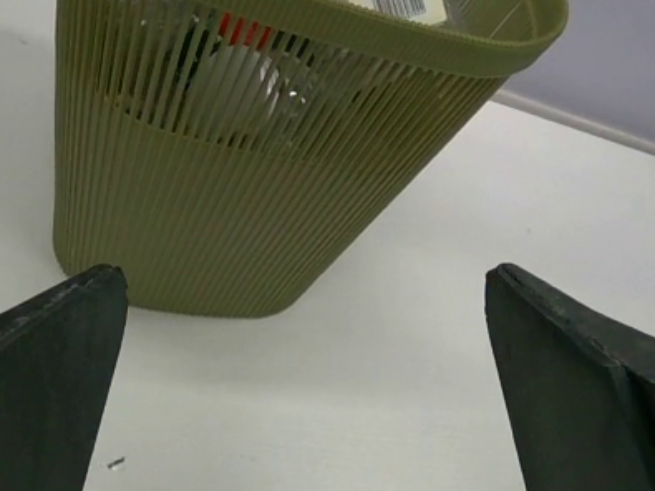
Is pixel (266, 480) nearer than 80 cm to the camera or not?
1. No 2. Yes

2.

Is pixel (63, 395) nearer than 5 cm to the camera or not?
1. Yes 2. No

2.

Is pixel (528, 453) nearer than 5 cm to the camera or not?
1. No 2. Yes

1.

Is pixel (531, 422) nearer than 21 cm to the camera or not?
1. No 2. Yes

2.

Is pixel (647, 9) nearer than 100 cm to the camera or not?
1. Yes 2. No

1.

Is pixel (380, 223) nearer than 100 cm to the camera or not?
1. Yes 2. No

1.

